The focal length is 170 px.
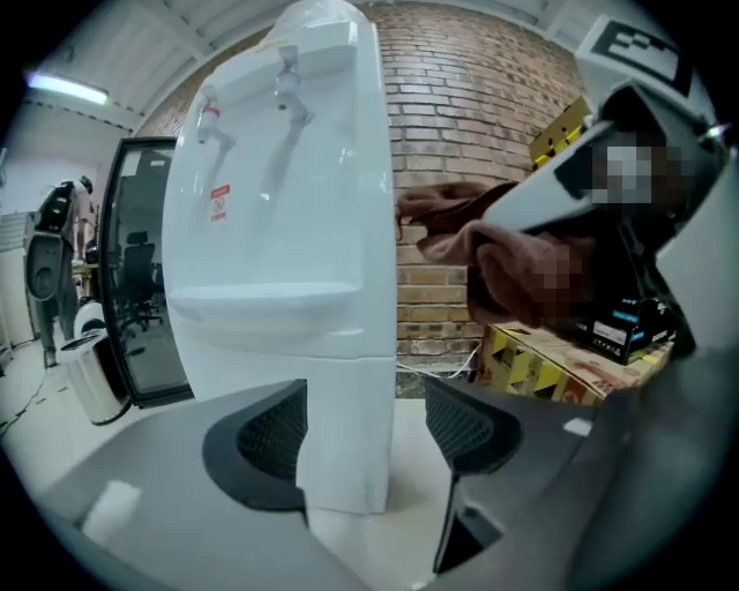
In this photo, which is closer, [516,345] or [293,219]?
[293,219]

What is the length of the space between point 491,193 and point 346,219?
0.381 feet

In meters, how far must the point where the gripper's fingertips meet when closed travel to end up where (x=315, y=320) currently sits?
0.061

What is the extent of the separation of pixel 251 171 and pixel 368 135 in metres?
0.138

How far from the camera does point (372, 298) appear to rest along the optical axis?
13.1cm

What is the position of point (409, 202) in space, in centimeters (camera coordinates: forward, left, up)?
(12.1, -3.1, 6.9)

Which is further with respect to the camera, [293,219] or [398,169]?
[398,169]

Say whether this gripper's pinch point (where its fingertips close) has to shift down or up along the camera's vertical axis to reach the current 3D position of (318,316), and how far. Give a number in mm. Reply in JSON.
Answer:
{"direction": "up", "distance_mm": 36}

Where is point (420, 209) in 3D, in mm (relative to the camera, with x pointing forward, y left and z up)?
(119, -39, 63)

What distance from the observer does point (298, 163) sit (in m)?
0.146

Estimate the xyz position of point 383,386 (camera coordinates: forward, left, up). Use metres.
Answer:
(0.141, -0.014, -0.081)

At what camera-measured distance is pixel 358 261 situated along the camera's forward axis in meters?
0.130

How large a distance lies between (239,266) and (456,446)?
0.767 feet

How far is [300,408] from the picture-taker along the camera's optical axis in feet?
0.256

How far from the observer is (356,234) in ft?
0.420

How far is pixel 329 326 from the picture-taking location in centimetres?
13.2

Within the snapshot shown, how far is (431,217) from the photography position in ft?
0.390

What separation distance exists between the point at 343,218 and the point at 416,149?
53.7 cm

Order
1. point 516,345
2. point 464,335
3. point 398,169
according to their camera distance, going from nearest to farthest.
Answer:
point 516,345, point 398,169, point 464,335

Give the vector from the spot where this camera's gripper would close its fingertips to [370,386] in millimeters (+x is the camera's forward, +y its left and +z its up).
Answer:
(33, 6, -28)

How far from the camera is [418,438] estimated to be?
404 mm

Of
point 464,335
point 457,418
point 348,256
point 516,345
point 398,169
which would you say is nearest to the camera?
point 457,418

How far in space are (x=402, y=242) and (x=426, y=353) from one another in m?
0.374

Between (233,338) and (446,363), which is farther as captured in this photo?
(446,363)

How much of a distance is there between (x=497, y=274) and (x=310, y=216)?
0.154m

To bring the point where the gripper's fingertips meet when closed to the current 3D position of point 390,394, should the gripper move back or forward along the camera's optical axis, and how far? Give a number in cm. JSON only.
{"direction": "forward", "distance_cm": 3.2}

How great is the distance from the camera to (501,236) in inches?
2.40
